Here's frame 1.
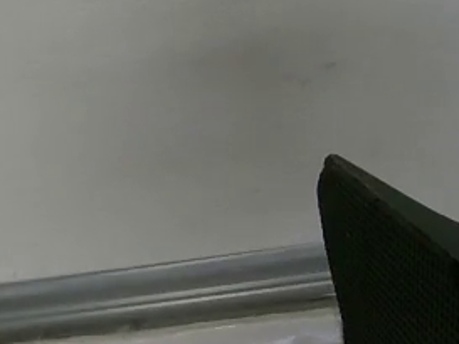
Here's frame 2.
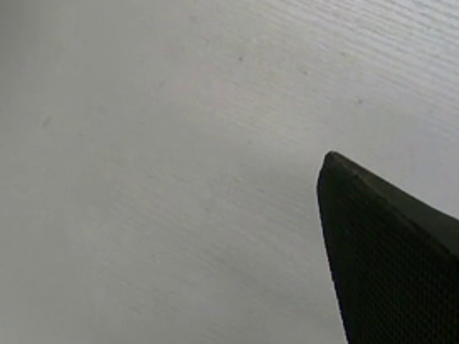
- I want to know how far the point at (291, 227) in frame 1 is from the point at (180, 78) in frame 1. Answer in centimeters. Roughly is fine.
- About 11 cm, straight-line.
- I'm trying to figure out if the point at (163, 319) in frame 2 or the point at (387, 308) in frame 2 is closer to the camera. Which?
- I'd say the point at (387, 308) in frame 2.
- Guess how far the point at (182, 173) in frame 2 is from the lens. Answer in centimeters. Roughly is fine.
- That's 42 cm.
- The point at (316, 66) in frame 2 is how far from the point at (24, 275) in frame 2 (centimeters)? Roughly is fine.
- Approximately 24 cm.
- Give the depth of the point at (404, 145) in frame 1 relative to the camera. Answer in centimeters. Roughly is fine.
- Roughly 35 cm from the viewpoint.
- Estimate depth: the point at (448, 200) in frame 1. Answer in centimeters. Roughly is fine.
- Maybe 37 cm.
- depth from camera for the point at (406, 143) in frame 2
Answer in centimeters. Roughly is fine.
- Roughly 40 cm.
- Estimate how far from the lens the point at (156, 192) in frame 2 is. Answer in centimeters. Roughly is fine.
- Maybe 43 cm.
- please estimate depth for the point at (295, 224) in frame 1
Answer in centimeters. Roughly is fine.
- Somewhere near 38 cm.
